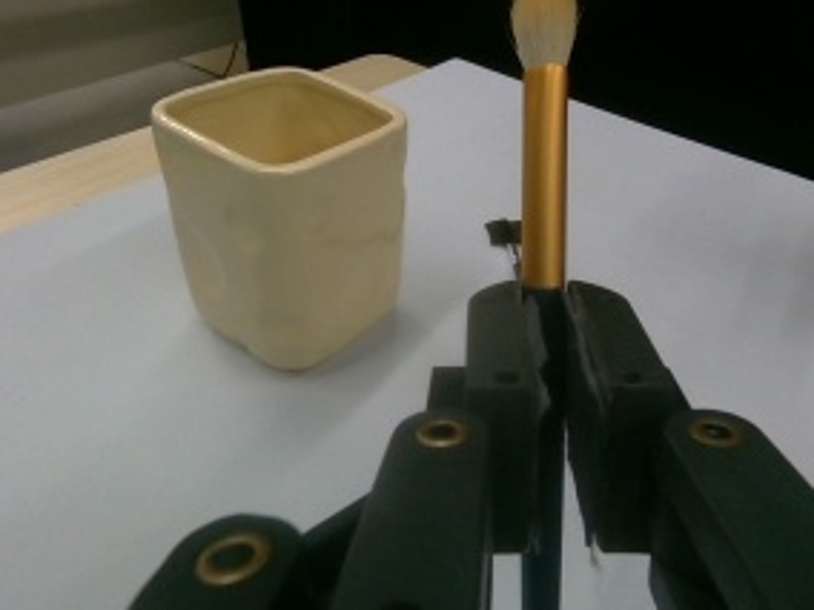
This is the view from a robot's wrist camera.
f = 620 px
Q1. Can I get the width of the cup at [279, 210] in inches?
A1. 3.9 inches

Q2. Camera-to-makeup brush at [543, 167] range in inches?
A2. 3.5 inches

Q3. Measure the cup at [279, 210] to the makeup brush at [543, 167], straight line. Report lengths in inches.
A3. 6.3 inches

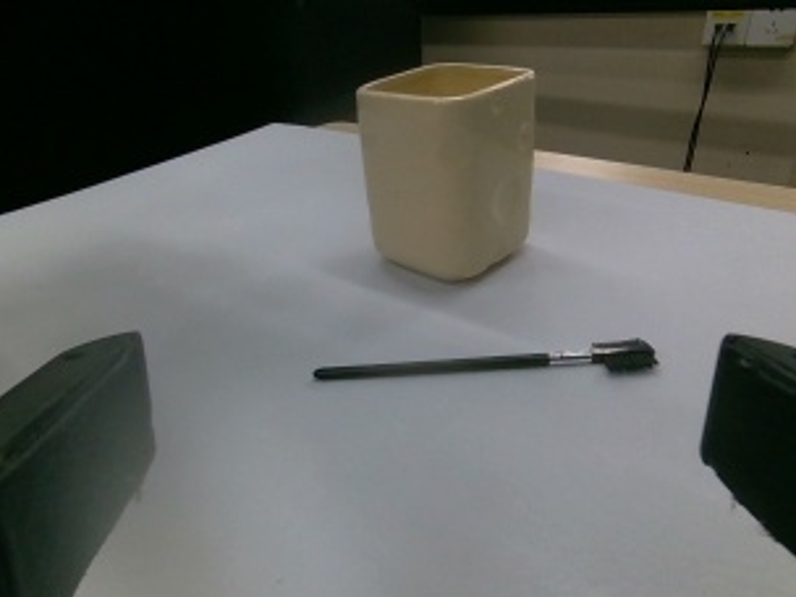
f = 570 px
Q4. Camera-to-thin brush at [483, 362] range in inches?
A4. 10.8 inches

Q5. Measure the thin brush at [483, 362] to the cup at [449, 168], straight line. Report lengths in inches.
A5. 4.1 inches

